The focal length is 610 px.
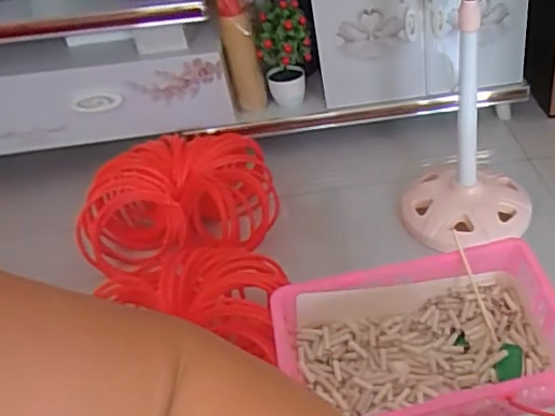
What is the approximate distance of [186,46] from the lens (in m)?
1.38

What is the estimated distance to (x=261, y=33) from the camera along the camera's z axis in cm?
139.6

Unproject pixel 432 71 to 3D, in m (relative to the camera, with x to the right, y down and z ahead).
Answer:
(0.369, -0.323, 1.401)

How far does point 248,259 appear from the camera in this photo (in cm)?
106.5

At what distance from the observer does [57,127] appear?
5.000ft

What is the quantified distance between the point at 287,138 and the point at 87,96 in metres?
0.44

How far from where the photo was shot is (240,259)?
1.05 meters

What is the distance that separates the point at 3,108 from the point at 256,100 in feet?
1.82

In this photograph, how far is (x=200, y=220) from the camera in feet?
4.36

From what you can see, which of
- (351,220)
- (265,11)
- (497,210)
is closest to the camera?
(497,210)

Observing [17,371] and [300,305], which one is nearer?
[17,371]

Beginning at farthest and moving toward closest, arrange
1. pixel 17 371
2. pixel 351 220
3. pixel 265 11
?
1. pixel 351 220
2. pixel 265 11
3. pixel 17 371

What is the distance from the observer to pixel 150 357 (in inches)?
12.46

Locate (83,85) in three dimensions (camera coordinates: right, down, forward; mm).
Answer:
(-403, -266, 1448)

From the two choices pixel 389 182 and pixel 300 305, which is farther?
pixel 389 182

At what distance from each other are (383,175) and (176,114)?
0.49 metres

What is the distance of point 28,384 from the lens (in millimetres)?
275

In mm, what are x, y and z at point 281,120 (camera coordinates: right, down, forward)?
(18, -207, 1486)

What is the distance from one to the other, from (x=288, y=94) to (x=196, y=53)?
23.4 centimetres

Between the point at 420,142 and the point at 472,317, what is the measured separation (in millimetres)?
883

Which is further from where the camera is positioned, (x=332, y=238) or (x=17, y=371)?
(x=332, y=238)

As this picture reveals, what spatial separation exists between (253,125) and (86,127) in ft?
1.20

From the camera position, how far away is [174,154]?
1.35m
